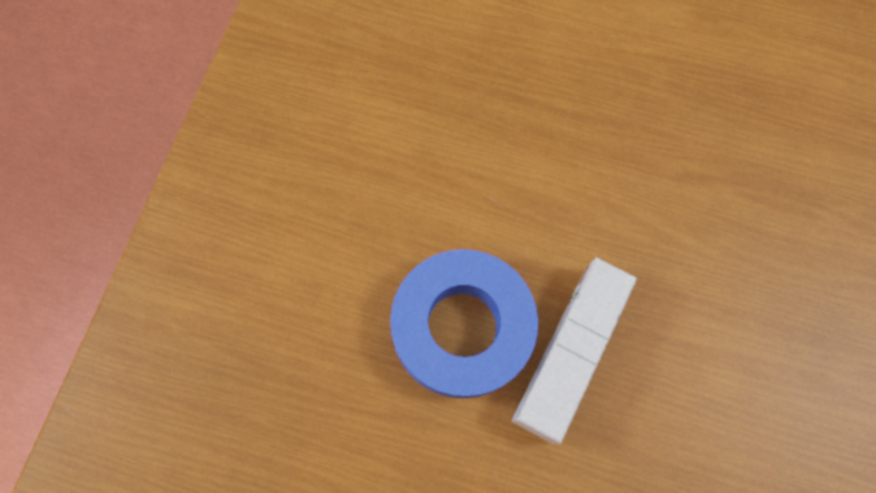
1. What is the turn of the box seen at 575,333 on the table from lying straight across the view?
about 62°
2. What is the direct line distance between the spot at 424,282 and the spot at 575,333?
about 0.069 m
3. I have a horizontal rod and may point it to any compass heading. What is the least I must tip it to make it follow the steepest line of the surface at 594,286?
about 0°
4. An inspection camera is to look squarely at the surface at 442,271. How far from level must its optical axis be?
about 90°
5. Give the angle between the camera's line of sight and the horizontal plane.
about 73°
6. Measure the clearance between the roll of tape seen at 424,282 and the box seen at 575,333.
about 0.007 m
